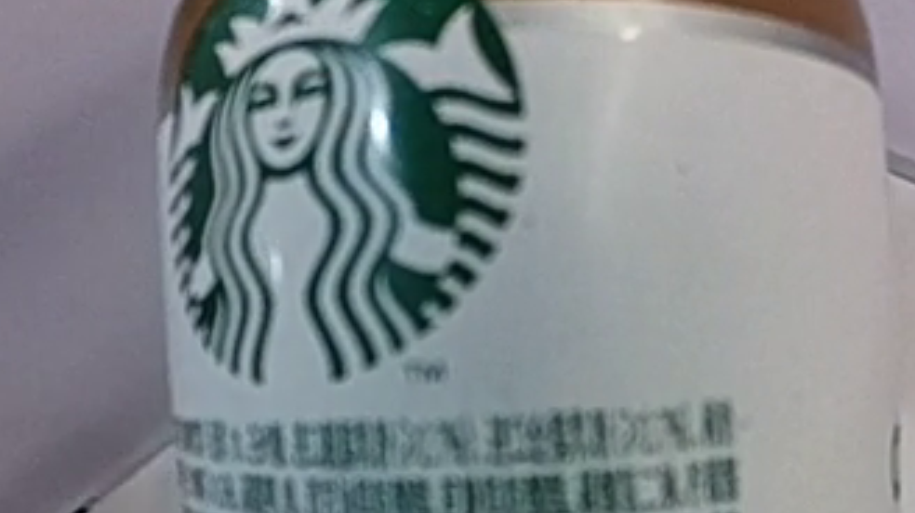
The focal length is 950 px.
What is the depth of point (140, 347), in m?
0.668
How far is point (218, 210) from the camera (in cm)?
5.2
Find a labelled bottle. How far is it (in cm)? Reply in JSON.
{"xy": [531, 271], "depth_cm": 4.6}
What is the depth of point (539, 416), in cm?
4.6
